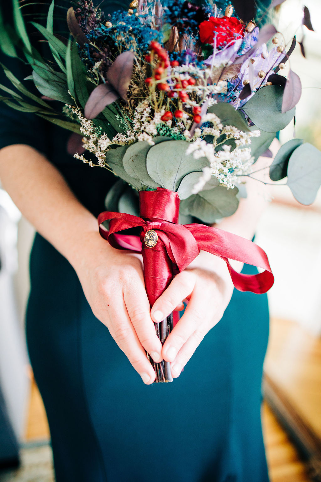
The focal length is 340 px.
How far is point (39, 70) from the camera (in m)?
0.351
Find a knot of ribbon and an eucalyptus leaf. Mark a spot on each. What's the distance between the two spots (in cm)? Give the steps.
Knot of ribbon: pixel (192, 246), depth: about 37.9 cm
Eucalyptus leaf: pixel (171, 163), depth: about 35.1 cm
Gap across the image: about 8.8 cm
Depth gap = 37.9 - 35.1 = 2.8 cm
Total distance = sqrt(gap across the image^2 + depth gap^2) = sqrt(8.8^2 + 2.8^2) = 9.2 cm
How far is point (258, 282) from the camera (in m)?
0.432
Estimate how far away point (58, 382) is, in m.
0.494
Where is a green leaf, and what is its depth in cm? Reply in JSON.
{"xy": [79, 75], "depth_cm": 33.9}
